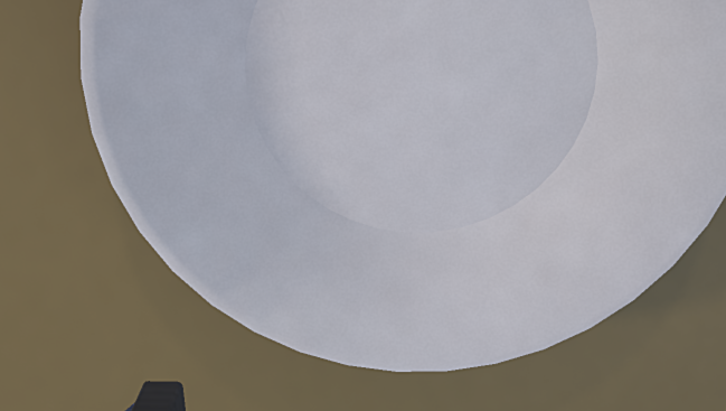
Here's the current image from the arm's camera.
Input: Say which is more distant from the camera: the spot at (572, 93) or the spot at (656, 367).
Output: spot at (656, 367)
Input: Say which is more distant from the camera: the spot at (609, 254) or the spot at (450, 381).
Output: spot at (450, 381)
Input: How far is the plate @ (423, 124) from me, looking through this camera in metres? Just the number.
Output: 0.205
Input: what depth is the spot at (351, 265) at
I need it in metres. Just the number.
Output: 0.219
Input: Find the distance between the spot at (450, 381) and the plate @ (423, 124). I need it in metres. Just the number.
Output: 0.091
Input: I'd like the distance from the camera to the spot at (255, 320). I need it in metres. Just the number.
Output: 0.213
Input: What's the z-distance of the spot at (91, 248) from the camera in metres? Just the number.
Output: 0.230
